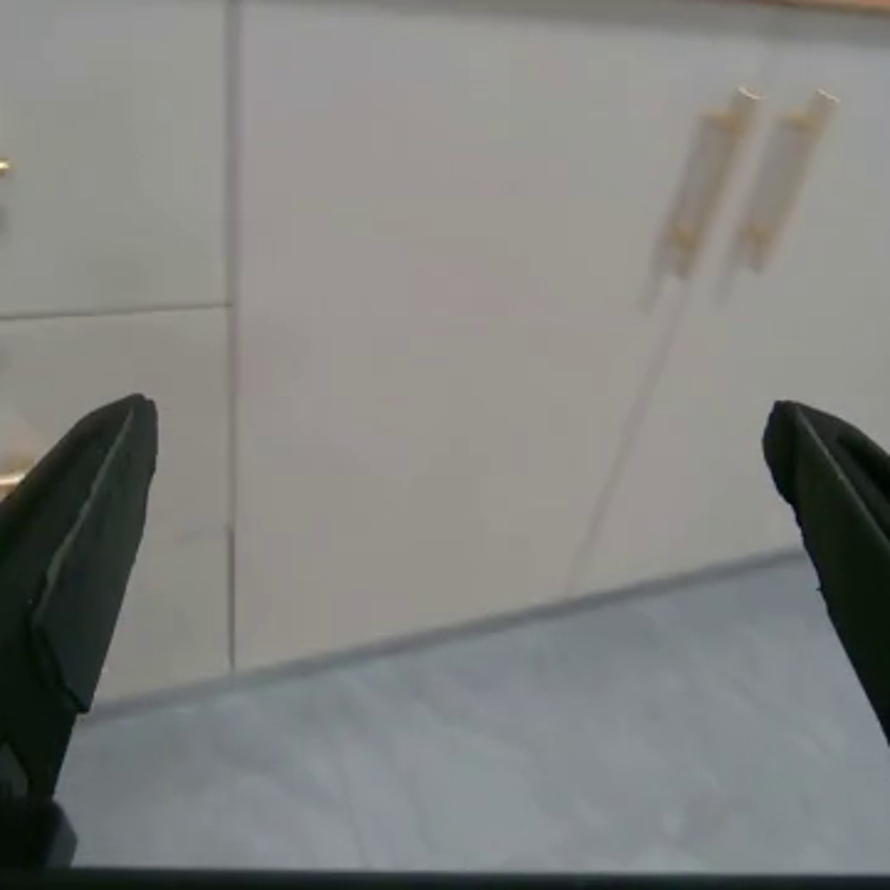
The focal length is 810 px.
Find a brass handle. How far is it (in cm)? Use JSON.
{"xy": [809, 122], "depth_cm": 69.1}
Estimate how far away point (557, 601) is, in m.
1.081
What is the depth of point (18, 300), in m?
0.553
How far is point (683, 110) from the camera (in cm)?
64.6
